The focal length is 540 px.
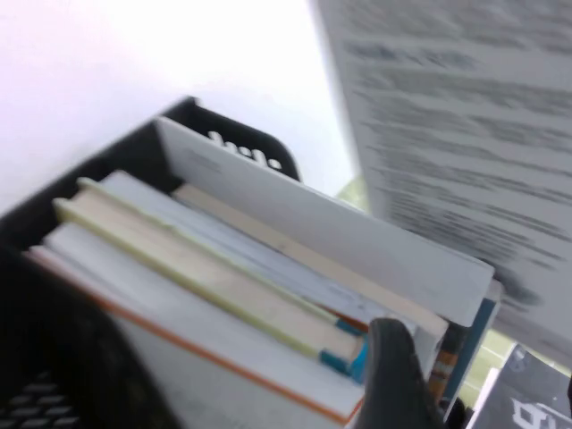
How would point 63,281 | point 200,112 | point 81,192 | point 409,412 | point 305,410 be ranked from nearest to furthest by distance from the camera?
point 409,412, point 305,410, point 63,281, point 81,192, point 200,112

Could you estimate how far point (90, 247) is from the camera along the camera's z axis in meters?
0.30

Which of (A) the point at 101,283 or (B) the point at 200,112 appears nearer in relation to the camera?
(A) the point at 101,283

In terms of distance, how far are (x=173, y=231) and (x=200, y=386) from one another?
0.280ft

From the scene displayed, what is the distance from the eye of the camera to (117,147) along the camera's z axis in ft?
1.15

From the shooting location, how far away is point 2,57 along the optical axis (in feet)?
0.90

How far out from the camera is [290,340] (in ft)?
0.82

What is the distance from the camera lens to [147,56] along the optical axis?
1.161ft

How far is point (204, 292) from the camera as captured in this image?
269 millimetres

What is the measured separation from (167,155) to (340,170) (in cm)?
39.0

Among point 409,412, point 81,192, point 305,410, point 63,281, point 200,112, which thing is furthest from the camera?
point 200,112

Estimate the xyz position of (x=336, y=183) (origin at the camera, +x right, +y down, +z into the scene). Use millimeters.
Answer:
(66, -49, 740)

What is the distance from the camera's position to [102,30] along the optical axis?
317mm

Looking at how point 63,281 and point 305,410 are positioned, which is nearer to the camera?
point 305,410

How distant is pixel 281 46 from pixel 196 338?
0.31m

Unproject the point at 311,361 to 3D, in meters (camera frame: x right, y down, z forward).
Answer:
(0.011, 0.064, 0.247)

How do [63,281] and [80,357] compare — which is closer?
[63,281]

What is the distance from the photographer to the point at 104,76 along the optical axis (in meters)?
0.33

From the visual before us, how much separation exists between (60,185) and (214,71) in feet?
0.49

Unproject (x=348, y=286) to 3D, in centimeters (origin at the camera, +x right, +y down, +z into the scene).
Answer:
(3.3, 3.7, 29.8)

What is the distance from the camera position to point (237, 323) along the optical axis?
261 millimetres

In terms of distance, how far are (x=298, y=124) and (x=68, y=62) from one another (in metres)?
0.30

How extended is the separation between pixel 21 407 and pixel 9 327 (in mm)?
81
